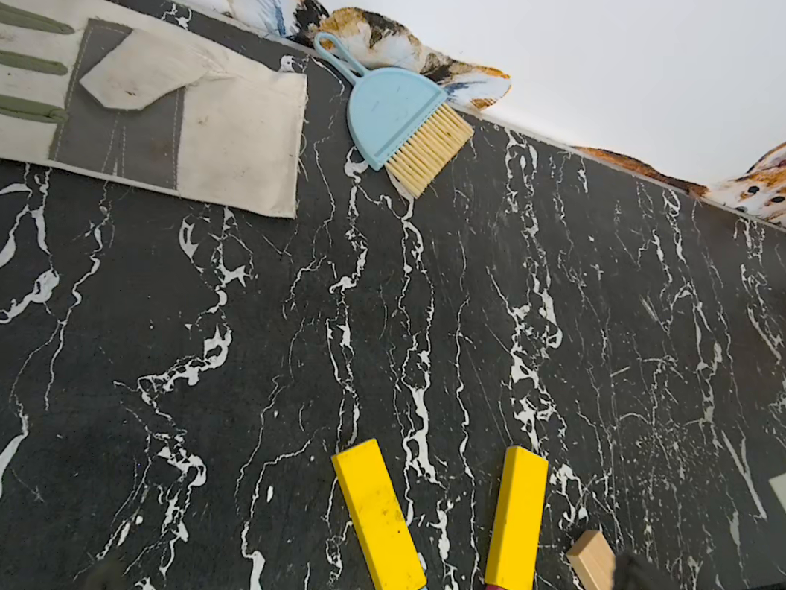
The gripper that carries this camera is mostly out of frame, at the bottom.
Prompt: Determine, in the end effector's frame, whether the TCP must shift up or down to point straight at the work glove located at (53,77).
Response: It's up in the gripper's frame.

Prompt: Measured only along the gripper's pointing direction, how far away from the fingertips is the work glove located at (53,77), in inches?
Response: 11.8 inches ahead.

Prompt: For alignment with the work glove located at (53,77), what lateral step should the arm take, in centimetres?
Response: 21.3 centimetres to the left, more or less.

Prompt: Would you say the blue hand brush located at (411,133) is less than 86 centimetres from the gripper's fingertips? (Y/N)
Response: Y

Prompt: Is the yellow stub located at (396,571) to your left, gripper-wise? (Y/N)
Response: N

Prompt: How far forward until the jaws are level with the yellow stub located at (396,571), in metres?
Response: 0.141 metres more.

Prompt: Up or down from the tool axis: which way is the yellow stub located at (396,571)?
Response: It's down.

